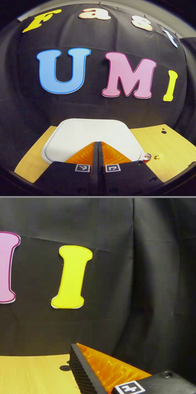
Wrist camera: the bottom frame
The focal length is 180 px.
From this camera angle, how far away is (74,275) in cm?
76.8

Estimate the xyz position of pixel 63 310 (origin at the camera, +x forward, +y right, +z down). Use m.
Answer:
(0.786, -0.157, 0.074)

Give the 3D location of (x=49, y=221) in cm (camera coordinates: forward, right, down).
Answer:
(64.1, -18.4, -35.5)

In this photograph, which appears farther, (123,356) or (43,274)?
(123,356)

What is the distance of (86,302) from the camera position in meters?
0.850

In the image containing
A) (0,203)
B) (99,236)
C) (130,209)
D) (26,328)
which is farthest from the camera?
(130,209)

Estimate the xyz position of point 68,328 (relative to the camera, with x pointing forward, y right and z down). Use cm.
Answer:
(83.3, -13.8, 18.1)

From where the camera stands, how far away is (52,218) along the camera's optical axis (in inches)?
25.42

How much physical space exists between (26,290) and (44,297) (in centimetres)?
8.7

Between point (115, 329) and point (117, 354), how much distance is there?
0.595 ft

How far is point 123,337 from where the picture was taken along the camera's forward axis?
1.027 meters

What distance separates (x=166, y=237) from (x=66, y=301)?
656mm

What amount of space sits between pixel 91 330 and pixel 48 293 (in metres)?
0.354

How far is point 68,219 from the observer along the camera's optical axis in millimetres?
691

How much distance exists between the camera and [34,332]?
738mm

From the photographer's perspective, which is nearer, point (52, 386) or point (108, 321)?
point (52, 386)

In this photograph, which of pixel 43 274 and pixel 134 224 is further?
pixel 134 224

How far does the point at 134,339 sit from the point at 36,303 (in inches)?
23.90

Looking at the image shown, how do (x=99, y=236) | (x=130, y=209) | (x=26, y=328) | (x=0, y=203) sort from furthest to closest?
(x=130, y=209) > (x=99, y=236) > (x=26, y=328) > (x=0, y=203)

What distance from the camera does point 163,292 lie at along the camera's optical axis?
87.5 cm

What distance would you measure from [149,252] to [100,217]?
342 mm

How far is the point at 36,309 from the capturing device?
2.326ft

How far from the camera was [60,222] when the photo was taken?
0.671 m
